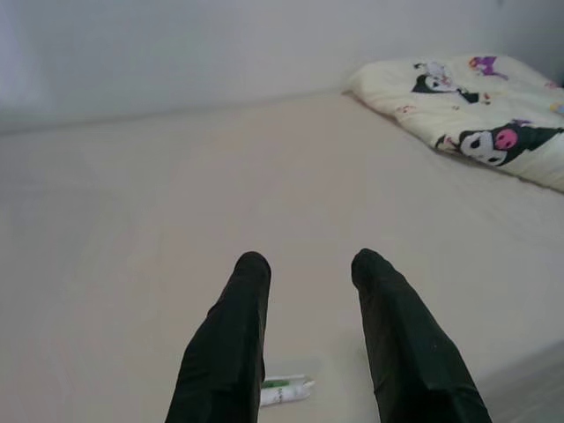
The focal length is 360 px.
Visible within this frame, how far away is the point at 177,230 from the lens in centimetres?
62.7

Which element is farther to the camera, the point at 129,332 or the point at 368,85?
the point at 368,85

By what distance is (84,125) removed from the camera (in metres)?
0.888

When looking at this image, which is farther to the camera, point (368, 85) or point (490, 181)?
point (368, 85)

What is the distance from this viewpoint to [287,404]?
42.0 centimetres

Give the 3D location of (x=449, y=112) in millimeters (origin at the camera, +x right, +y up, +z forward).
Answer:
(400, 240, 875)

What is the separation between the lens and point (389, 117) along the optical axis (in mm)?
950

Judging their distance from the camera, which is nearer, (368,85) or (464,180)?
(464,180)

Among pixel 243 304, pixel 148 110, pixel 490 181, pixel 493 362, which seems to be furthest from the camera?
pixel 148 110

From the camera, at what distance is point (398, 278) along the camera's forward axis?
4.21 inches

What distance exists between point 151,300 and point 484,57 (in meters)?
1.224

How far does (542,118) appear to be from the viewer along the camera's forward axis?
35.31 inches

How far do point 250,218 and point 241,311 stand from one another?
0.583 metres

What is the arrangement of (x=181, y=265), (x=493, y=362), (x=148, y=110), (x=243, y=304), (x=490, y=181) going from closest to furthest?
(x=243, y=304)
(x=493, y=362)
(x=181, y=265)
(x=490, y=181)
(x=148, y=110)

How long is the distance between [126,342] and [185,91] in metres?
0.668

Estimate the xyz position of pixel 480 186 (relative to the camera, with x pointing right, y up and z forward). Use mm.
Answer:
(403, 50, 742)

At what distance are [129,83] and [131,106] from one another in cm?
5.8

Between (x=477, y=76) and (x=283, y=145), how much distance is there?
2.254 ft

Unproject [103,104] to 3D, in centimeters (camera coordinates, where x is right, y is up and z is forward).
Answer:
(-45.2, 26.3, 88.5)

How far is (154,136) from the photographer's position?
0.858 metres

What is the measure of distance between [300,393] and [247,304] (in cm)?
40.5

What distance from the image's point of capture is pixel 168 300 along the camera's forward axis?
52.2 cm

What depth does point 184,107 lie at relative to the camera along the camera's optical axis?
0.954m
